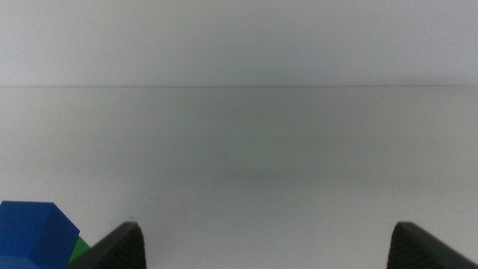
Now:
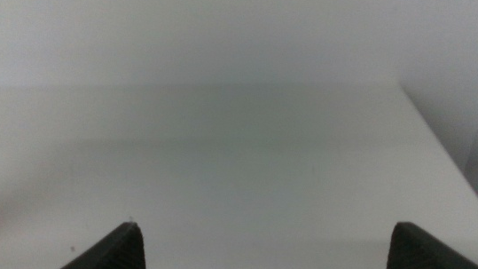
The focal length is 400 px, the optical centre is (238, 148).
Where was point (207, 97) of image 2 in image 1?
[301, 103]
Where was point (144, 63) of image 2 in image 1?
[236, 67]
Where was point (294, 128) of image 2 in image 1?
[395, 157]
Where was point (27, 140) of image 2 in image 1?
[141, 166]
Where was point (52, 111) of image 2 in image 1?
[155, 124]
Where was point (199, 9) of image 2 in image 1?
[296, 18]
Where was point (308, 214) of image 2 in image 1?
out of view
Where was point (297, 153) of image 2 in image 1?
[398, 196]
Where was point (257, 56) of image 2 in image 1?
[355, 59]
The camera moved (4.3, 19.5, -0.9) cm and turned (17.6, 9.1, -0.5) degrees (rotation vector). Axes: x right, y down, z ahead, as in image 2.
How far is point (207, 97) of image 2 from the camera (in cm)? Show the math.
Same point in image 1: (301, 103)
Lens distortion: small
Corrected for the turn = (301, 103) rotated by (-17.6, -9.1, 0.5) degrees = (237, 227)
Parallax in y = 227 - 97 = 130 px
Pixels from centre = 227 - 148 = 79 px
Depth = (focal length * move down - pixels from centre * move ahead) / parallax = (400 * 19.5 - 79 * (-0.9)) / 130 = (7800 - (-71.1)) / 130 = 7871.1 / 130 = 60.5 cm
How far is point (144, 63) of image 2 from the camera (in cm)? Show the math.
Same point in image 1: (236, 67)
Lens distortion: small
Corrected for the turn = (236, 67) rotated by (-17.6, -9.1, 0.5) degrees = (172, 191)
Parallax in y = 191 - 63 = 128 px
Pixels from centre = 191 - 148 = 43 px
Depth = (focal length * move down - pixels from centre * move ahead) / parallax = (400 * 19.5 - 43 * (-0.9)) / 128 = (7800 - (-38.7)) / 128 = 7838.7 / 128 = 61.2 cm
